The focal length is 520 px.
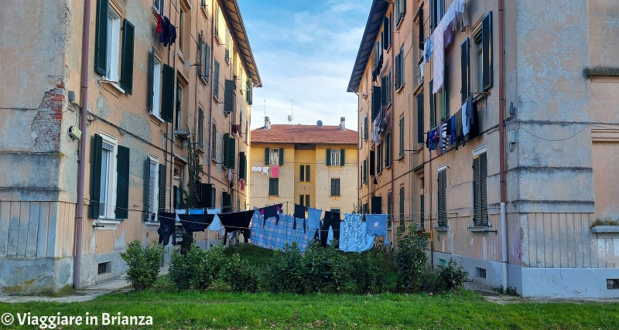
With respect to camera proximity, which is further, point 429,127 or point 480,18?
point 429,127

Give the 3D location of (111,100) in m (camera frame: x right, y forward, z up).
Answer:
(-4.76, 12.62, 1.55)

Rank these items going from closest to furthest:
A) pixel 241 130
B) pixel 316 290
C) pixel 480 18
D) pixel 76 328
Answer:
pixel 76 328, pixel 316 290, pixel 480 18, pixel 241 130

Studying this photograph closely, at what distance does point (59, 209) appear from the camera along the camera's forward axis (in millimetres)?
10250

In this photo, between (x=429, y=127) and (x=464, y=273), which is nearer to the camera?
(x=464, y=273)

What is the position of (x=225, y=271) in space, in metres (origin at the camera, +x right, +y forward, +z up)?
(-1.67, 10.44, -2.13)

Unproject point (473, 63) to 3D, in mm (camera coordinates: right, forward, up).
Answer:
(4120, 13203, 2552)

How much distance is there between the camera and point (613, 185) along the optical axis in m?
10.9

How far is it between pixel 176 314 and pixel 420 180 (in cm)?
1284

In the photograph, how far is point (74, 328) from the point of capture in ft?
24.4

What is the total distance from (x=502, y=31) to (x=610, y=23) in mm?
2233

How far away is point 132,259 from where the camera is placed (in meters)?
10.5

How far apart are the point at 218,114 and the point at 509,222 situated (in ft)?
59.8

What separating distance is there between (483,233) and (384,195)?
1406cm

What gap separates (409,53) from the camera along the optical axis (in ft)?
66.7

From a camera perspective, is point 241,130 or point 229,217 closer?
point 229,217

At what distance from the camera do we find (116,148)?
1299 centimetres

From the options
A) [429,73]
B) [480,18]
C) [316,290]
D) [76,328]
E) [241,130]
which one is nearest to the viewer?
[76,328]

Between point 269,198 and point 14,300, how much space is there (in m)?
39.0

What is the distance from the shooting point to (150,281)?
10516 mm

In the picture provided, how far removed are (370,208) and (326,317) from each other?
21332mm

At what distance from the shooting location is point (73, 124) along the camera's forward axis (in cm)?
1076

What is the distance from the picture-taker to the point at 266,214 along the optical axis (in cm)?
1506
